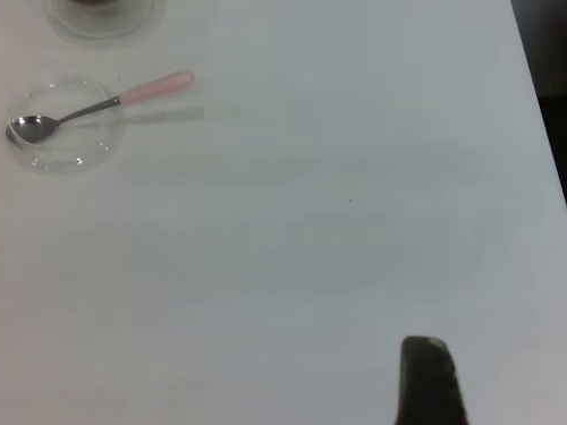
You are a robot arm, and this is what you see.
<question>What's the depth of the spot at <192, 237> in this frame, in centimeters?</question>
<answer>50.8 cm.</answer>
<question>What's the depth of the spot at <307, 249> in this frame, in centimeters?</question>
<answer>50.4 cm.</answer>
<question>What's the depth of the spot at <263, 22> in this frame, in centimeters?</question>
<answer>60.4 cm.</answer>
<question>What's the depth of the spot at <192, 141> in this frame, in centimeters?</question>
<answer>54.7 cm.</answer>
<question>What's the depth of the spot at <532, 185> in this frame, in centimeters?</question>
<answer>53.1 cm.</answer>
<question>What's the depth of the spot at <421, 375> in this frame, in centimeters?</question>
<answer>10.7 cm.</answer>
